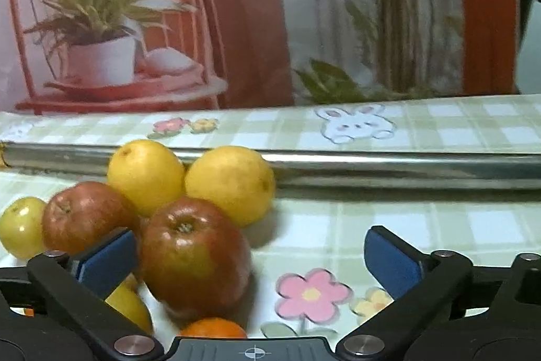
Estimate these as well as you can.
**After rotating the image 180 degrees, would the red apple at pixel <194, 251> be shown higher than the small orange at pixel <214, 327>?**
no

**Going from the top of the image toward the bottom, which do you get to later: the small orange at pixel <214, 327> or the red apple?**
the small orange

